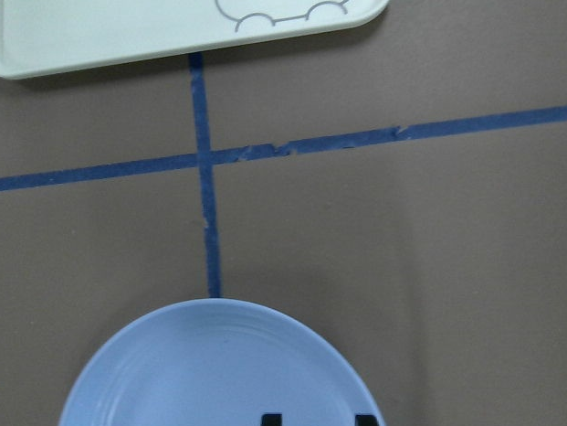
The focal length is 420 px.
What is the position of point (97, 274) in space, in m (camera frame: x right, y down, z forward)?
(-0.128, 0.043, 0.291)

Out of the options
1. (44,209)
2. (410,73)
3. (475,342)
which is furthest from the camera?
(44,209)

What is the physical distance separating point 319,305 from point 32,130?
24.1 centimetres

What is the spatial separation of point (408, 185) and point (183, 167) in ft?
0.497

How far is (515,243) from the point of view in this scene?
0.847 feet

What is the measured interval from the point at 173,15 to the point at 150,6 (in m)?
0.019

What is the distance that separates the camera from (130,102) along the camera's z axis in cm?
30.1

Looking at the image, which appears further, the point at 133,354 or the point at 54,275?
the point at 54,275

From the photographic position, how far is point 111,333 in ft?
0.939

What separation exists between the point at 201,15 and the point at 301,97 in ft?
0.306

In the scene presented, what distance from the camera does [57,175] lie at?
11.91 inches

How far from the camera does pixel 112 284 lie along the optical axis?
0.289 metres

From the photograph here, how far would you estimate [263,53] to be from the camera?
29.2 centimetres

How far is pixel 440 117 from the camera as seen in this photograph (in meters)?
0.272

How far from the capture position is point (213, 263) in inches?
11.11

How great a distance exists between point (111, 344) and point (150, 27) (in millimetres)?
216

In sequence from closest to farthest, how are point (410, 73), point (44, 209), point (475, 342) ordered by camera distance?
point (475, 342) < point (410, 73) < point (44, 209)

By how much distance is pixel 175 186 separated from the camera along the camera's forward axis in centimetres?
29.1

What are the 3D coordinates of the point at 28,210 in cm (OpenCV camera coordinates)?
(-18.3, -0.2, 30.2)

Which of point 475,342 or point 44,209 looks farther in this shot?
point 44,209

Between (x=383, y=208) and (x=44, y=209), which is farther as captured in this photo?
(x=44, y=209)

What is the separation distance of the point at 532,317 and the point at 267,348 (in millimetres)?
162

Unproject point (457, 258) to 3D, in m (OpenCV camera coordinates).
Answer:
(0.108, 0.028, 0.261)
